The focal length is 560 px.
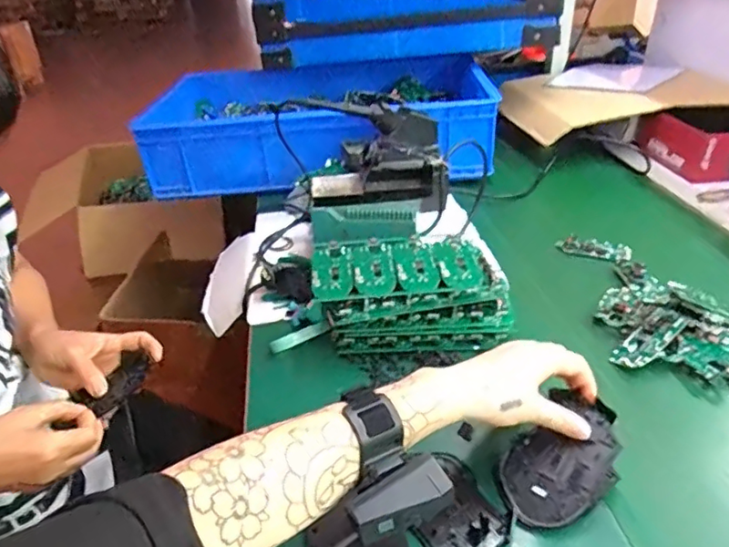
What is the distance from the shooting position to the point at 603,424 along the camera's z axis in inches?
18.74

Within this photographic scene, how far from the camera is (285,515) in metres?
0.352

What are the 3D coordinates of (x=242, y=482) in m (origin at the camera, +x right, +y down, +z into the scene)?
(-0.073, 0.125, 0.336)

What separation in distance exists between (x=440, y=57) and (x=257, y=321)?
28.76 inches

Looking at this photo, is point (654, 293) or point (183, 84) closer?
point (654, 293)

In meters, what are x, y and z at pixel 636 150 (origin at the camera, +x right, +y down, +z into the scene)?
(0.501, -0.226, 1.038)

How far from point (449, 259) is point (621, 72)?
1170mm

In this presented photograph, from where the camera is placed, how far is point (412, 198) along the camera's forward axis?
0.749 m

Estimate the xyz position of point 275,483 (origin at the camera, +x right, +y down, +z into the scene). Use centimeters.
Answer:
(-5.4, 12.9, 34.6)

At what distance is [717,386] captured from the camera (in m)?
0.572

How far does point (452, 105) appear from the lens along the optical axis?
94.9cm

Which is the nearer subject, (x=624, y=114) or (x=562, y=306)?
(x=562, y=306)

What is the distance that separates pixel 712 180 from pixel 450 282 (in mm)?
654

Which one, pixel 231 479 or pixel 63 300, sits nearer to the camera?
pixel 231 479

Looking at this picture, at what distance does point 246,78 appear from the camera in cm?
122.9

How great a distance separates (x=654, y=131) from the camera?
1.082 m

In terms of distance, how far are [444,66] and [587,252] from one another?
55.7 cm

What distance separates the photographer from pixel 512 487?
464 mm

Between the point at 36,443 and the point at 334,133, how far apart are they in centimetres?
64.9

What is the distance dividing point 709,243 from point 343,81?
774 millimetres

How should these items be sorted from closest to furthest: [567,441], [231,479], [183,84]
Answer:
[231,479]
[567,441]
[183,84]

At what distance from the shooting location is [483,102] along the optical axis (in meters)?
0.944

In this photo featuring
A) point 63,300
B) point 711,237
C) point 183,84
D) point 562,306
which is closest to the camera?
point 562,306
